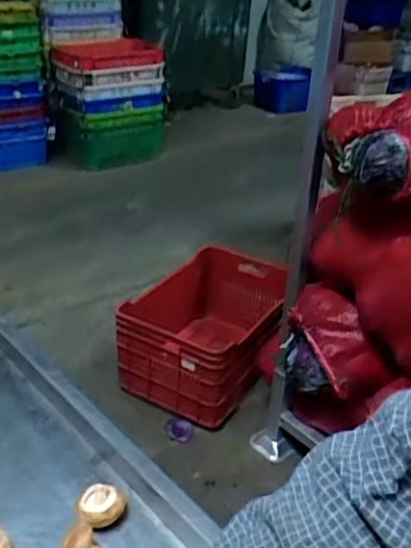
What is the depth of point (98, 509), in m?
0.66
